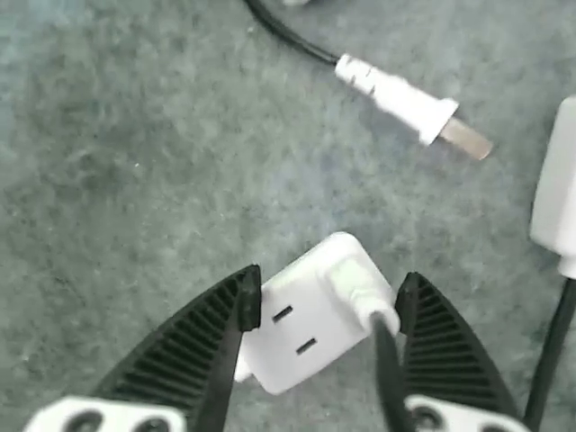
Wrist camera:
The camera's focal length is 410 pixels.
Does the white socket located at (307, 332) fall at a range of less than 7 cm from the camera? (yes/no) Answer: no
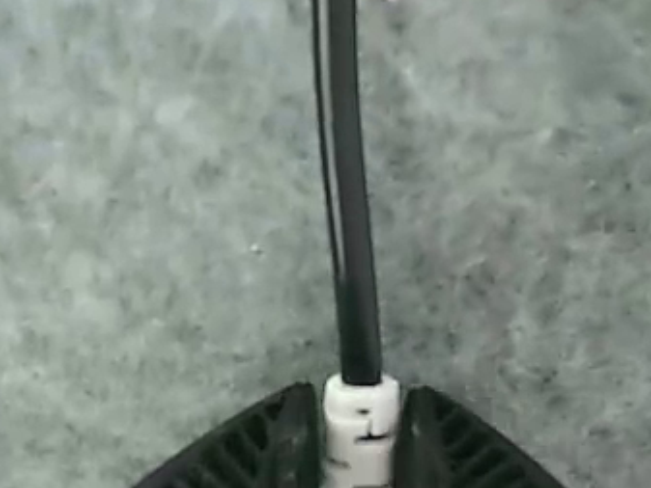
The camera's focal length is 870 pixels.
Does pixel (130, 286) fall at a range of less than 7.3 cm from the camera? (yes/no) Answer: no
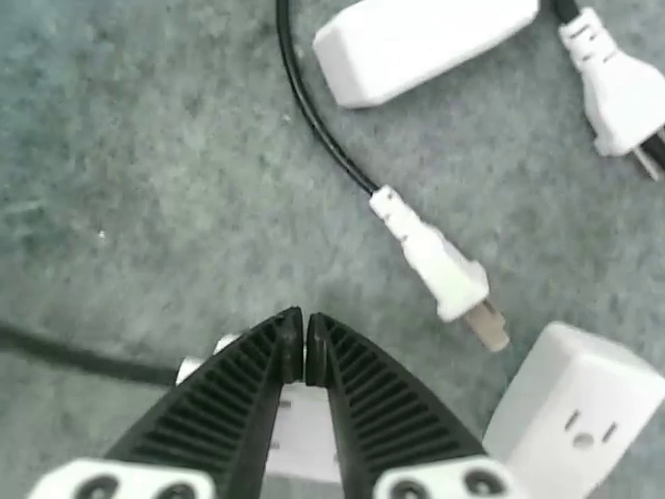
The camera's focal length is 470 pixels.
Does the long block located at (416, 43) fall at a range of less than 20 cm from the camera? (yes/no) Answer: yes
